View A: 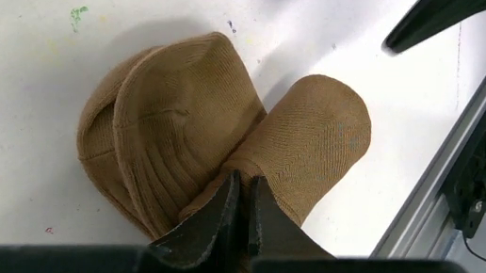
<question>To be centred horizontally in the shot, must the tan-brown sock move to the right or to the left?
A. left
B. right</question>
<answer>B. right</answer>
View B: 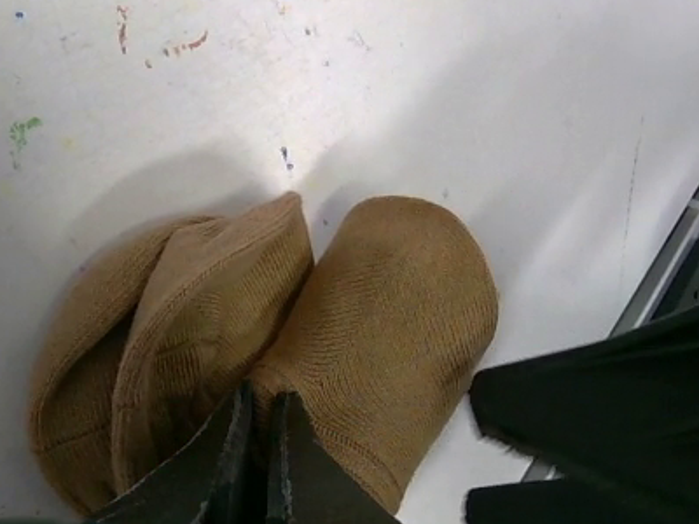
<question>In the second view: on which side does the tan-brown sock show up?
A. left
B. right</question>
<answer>A. left</answer>
